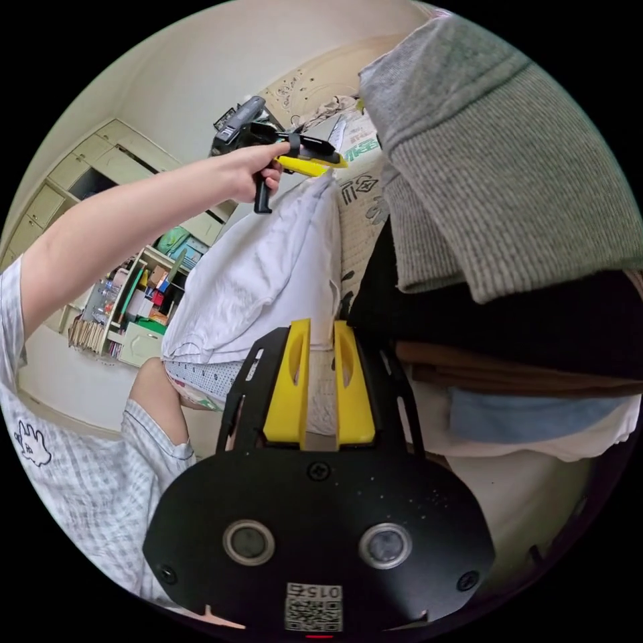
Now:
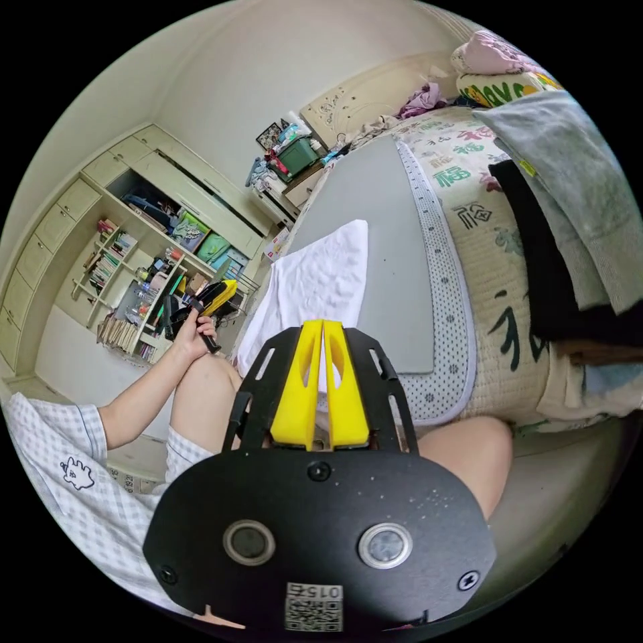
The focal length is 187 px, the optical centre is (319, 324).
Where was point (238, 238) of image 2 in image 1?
[197, 226]
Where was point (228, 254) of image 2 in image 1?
[187, 244]
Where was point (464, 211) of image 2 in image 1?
[349, 185]
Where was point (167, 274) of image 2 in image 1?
[128, 270]
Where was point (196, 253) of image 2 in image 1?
[155, 245]
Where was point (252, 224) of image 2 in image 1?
[211, 211]
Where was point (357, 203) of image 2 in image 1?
hidden
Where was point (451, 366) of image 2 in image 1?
hidden
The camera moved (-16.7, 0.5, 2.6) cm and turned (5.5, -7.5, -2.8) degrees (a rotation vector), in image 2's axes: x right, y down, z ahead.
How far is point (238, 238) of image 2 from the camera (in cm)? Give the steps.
In image 1: (197, 226)
Lens distortion: too large to triangulate
Depth ≈ 217.1 cm
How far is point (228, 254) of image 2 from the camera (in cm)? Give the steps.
In image 1: (187, 244)
Lens distortion: too large to triangulate
Depth ≈ 213.5 cm
